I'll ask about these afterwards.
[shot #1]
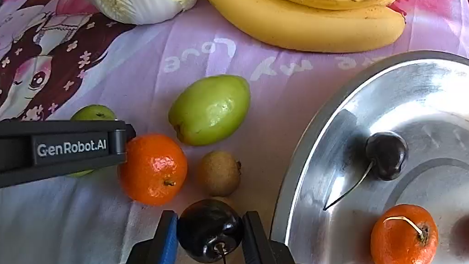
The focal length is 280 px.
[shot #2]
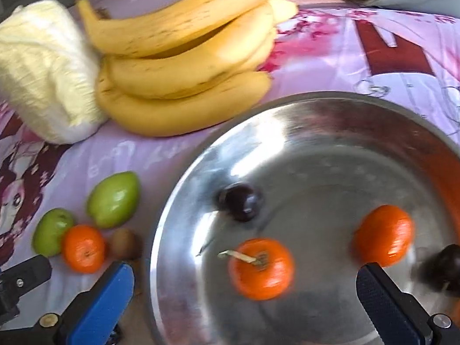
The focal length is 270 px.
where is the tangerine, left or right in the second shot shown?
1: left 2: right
2: right
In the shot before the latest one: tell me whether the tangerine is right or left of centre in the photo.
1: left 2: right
1: left
